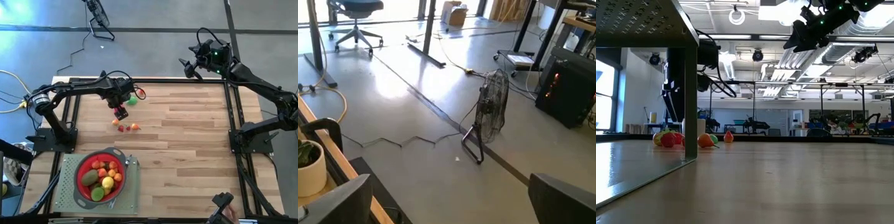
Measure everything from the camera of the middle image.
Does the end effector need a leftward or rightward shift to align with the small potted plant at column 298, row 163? Left
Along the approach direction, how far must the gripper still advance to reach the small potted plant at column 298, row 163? 11.3 inches
